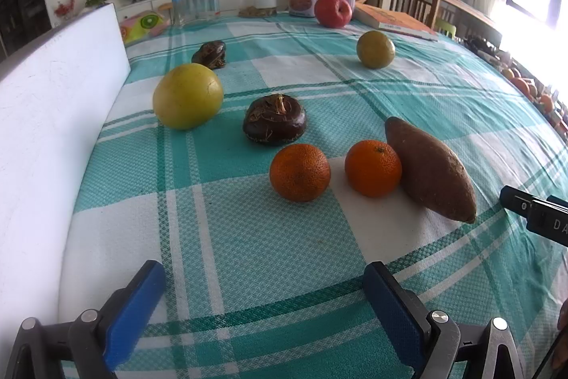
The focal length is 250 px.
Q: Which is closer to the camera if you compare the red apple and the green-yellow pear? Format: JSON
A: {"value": "green-yellow pear"}
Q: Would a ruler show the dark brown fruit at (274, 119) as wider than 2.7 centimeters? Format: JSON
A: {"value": true}
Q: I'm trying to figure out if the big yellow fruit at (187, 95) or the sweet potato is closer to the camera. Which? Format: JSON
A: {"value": "sweet potato"}
